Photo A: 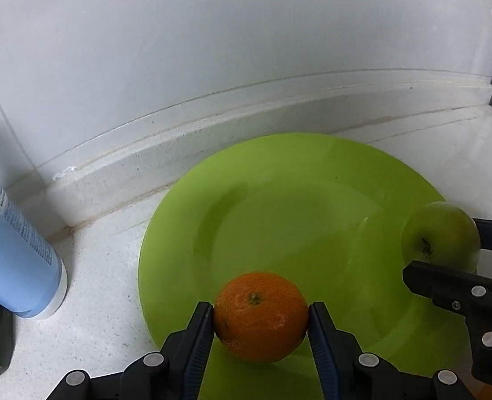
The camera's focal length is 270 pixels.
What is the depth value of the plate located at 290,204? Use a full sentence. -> The depth of the plate located at 290,204 is 7.7 in.
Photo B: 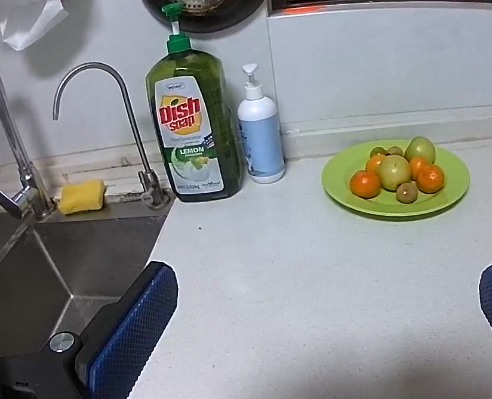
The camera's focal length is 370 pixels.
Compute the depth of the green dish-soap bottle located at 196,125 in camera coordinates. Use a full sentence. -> The estimated depth of the green dish-soap bottle located at 196,125 from the camera is 19.8 in.
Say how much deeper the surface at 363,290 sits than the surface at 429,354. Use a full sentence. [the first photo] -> The depth of the surface at 363,290 exceeds that of the surface at 429,354 by 1.7 in.
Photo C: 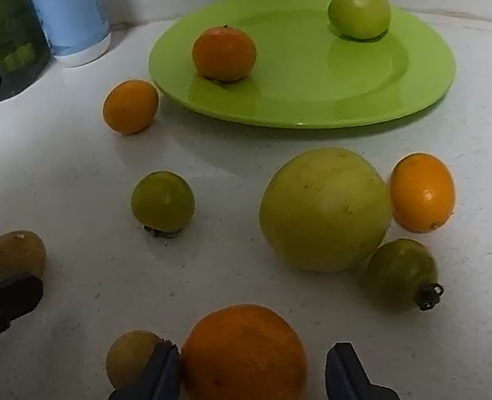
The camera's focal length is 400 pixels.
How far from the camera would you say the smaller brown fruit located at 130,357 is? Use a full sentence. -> Along the camera's viewing axis, the smaller brown fruit located at 130,357 is 4.9 in out.
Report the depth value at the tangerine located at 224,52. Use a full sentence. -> In this image, the depth of the tangerine located at 224,52 is roughly 9.6 in.
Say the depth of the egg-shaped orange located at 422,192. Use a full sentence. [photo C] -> The scene depth at the egg-shaped orange located at 422,192 is 6.3 in.
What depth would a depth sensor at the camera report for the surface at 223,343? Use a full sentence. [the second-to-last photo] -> The range from the camera to the surface at 223,343 is 13.5 in.
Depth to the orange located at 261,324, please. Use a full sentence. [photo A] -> The orange located at 261,324 appears at a camera distance of 3.6 in.
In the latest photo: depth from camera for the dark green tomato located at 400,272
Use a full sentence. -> In camera coordinates, the dark green tomato located at 400,272 has a depth of 5.5 in.
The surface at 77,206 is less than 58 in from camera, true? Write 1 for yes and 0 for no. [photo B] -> 1
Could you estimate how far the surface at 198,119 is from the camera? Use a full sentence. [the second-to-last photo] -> The distance from the camera to the surface at 198,119 is 19.7 in.
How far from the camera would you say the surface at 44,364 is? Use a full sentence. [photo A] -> The depth of the surface at 44,364 is 4.9 in.
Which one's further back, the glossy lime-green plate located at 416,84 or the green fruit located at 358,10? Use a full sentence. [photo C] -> Of the glossy lime-green plate located at 416,84 and the green fruit located at 358,10, the camera is farther from the green fruit.
